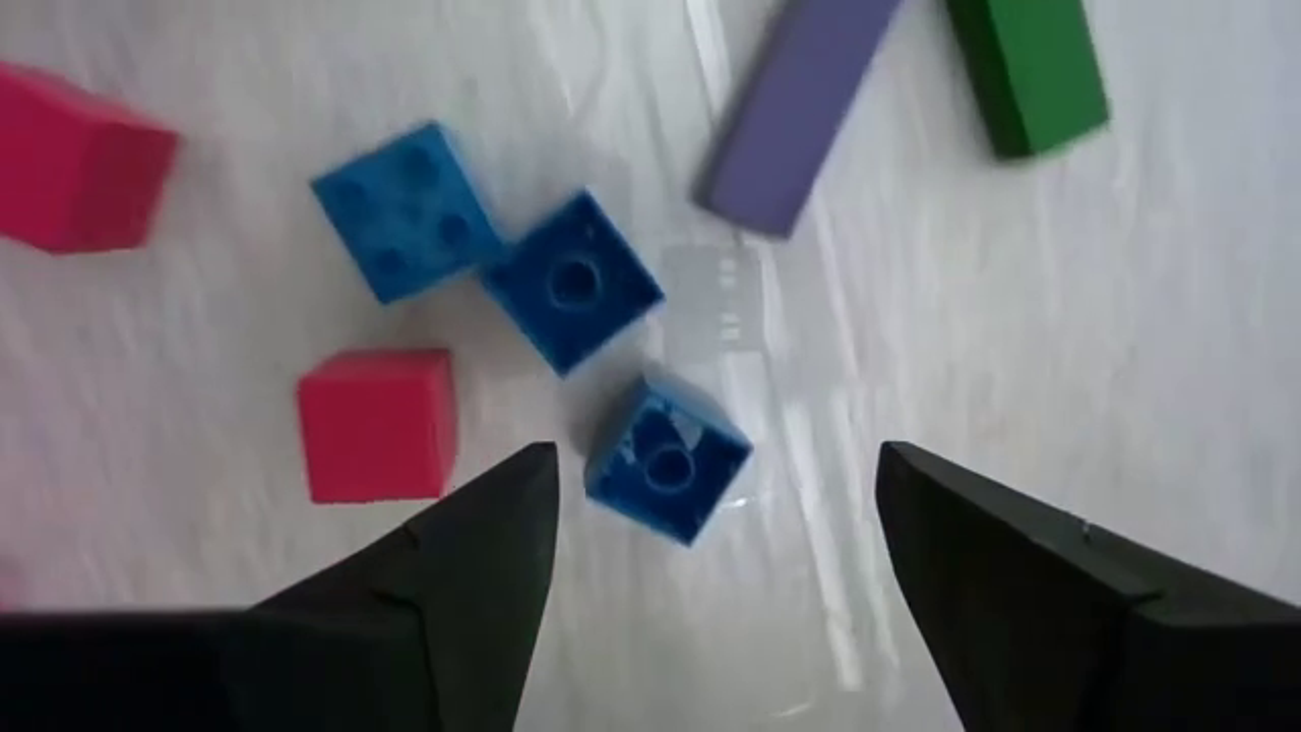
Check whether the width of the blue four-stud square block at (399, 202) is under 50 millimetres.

yep

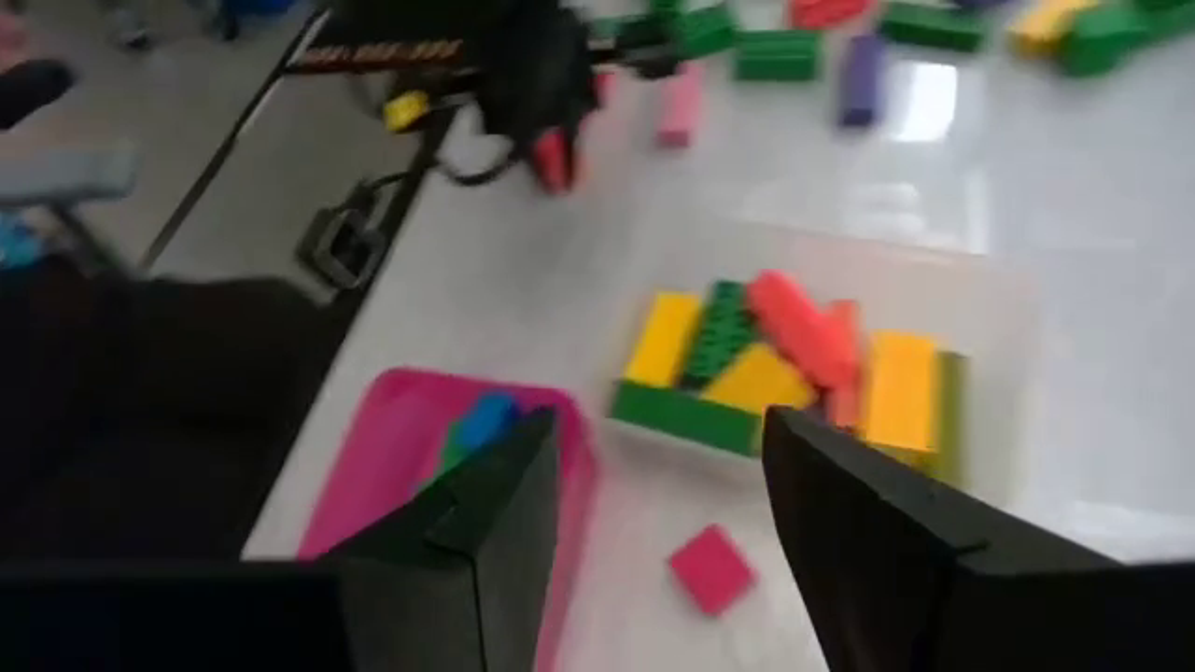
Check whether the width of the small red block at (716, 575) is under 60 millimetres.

yep

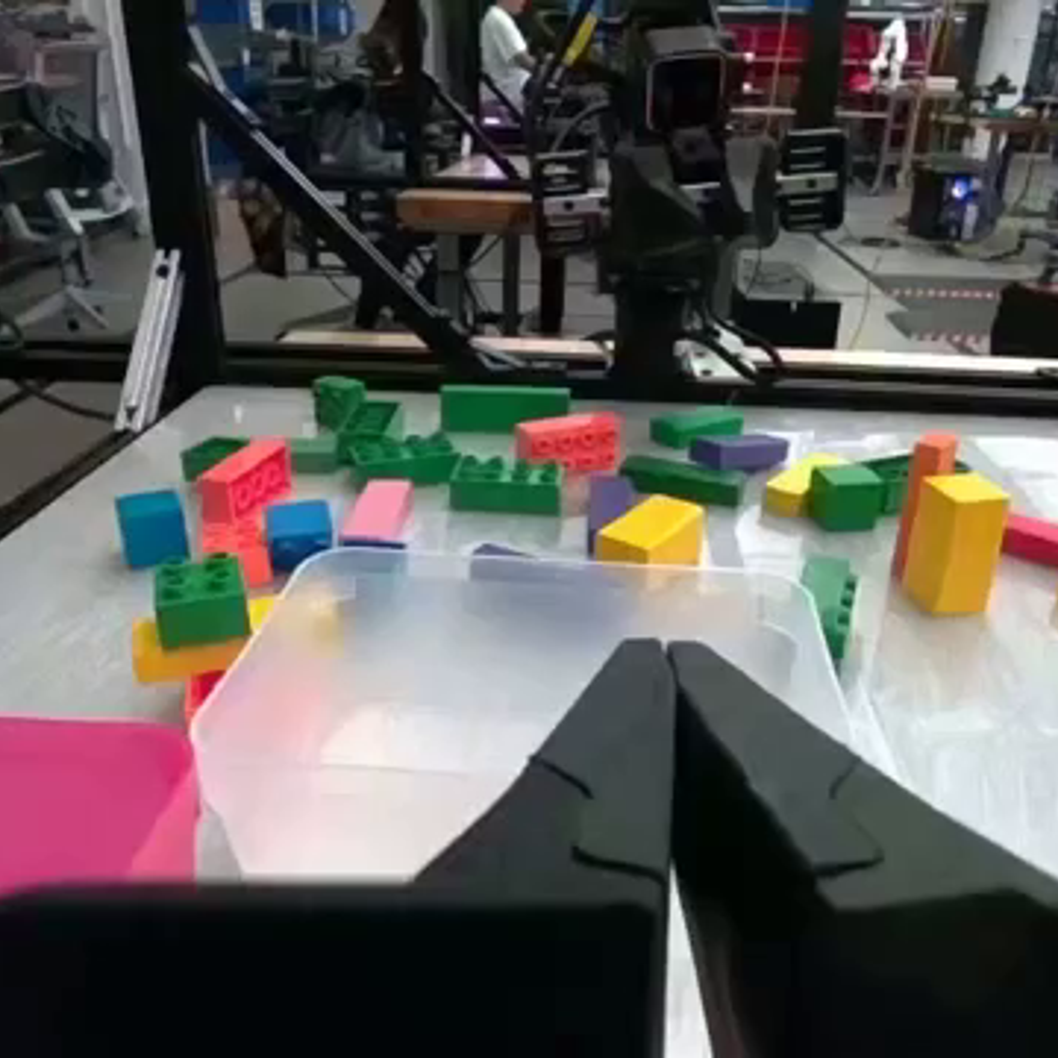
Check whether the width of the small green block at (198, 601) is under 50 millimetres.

yep

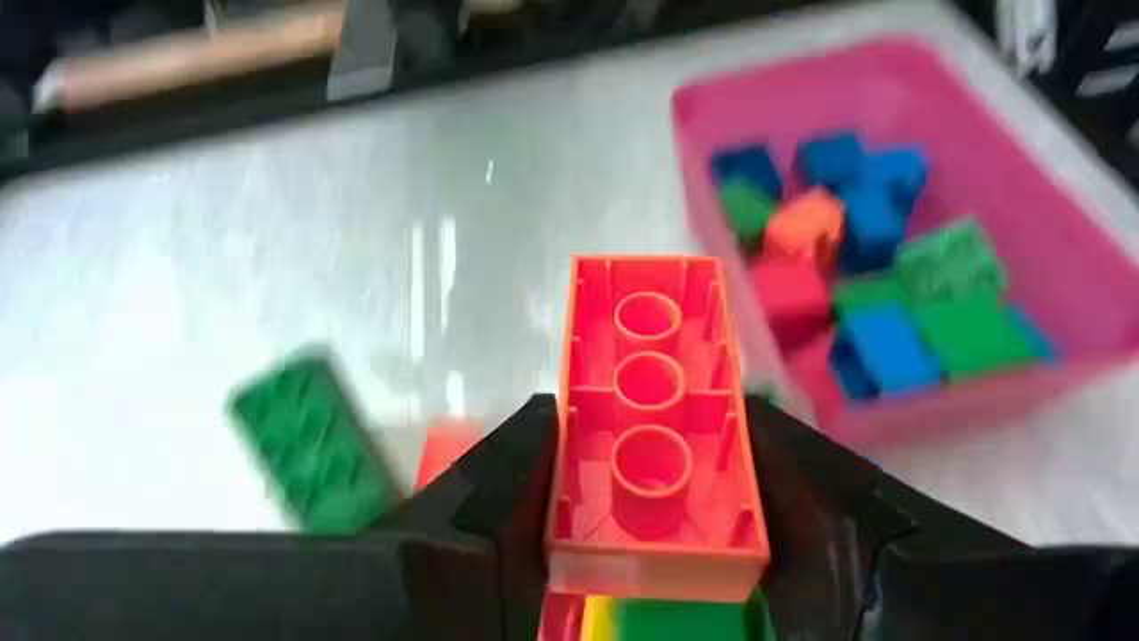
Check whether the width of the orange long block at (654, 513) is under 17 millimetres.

nope

